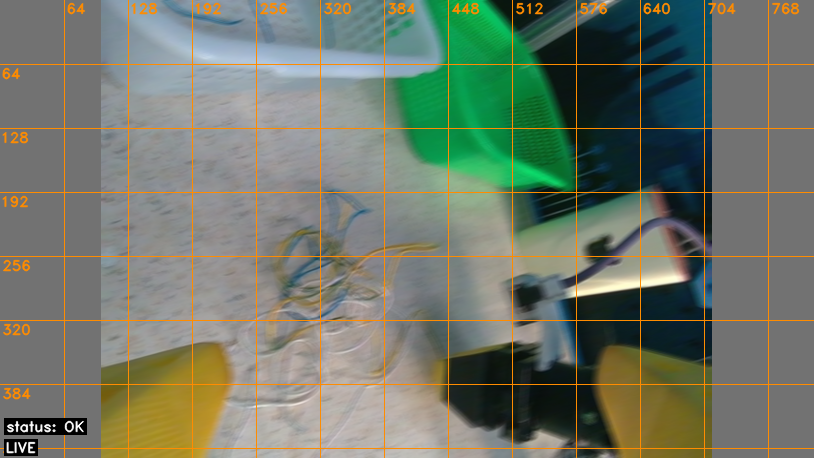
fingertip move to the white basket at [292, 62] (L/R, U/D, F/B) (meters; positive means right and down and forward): -0.06, -0.06, 0.14
